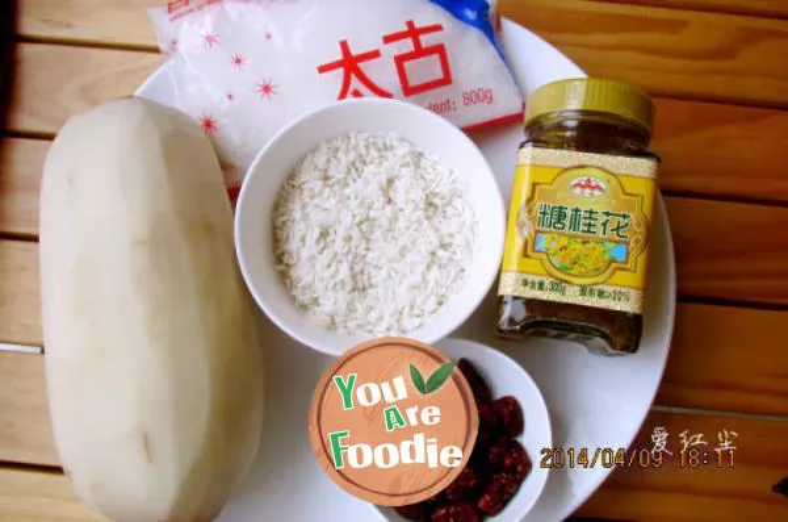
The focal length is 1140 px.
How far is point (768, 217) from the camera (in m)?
0.55
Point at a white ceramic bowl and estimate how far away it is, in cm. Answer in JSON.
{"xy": [309, 141], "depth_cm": 49.5}
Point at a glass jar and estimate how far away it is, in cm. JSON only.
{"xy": [579, 218], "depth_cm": 45.8}
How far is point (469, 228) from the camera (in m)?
0.49
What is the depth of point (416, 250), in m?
0.49
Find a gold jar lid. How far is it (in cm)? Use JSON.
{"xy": [592, 100], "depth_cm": 45.8}
